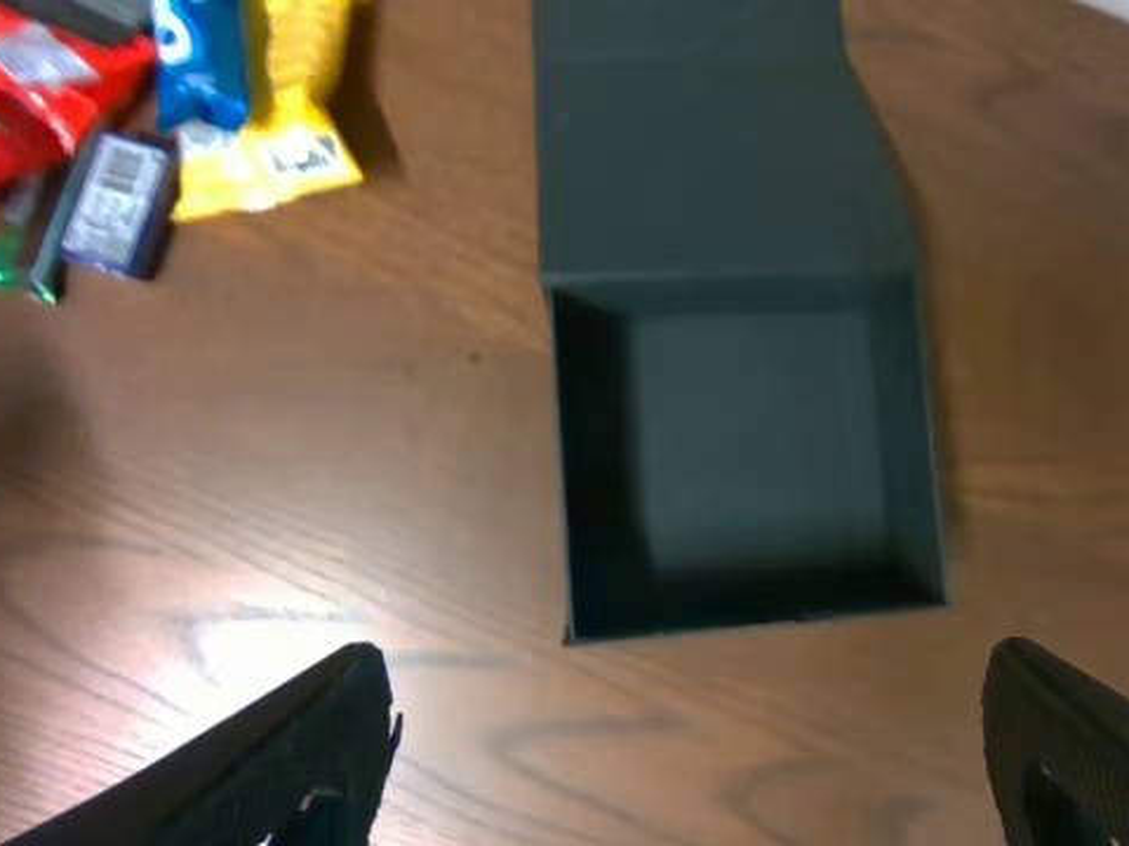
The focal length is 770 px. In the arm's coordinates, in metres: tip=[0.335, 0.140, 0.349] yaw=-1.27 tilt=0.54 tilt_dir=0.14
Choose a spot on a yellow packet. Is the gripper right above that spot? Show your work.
Yellow packet: pixel (250, 168)
Spot straight below the gripper: (616, 541)
Gap right in the picture ≈ -0.206 m
Gap up in the picture ≈ 0.204 m
Picture right, in the arm's axes = (cos(yaw), sin(yaw)) = (cos(-1.27), sin(-1.27)) = (0.296, -0.955)
Picture up, in the arm's axes = (-sin(yaw), cos(yaw)) = (0.955, 0.296)
Move = gap right · picture right + gap up · picture up = -0.206 · (0.296, -0.955) + 0.204 · (0.955, 0.296) = (0.134, 0.257) m
New position = tip + move = (0.335, 0.140) + (0.134, 0.257) = (0.469, 0.397) m
Length of the move = √(0.134² + 0.257²) = 0.290 m
Lined up (within 0.02 m)? 0.290 ≥ 0.02, so no
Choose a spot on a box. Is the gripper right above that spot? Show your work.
Box: pixel (732, 273)
Spot straight below the gripper: (616, 541)
Gap right in the picture ≈ 0.065 m
Gap up in the picture ≈ 0.158 m
Picture right, in the arm's axes = (cos(yaw), sin(yaw)) = (cos(-1.27), sin(-1.27)) = (0.296, -0.955)
Picture up, in the arm's axes = (-sin(yaw), cos(yaw)) = (0.955, 0.296)
Move = gap right · picture right + gap up · picture up = 0.065 · (0.296, -0.955) + 0.158 · (0.955, 0.296) = (0.170, -0.015) m
New position = tip + move = (0.335, 0.140) + (0.170, -0.015) = (0.505, 0.125) m
Length of the move = √(0.170² + (-0.015)²) = 0.171 m
Lined up (within 0.02 m)? 0.171 ≥ 0.02, so no
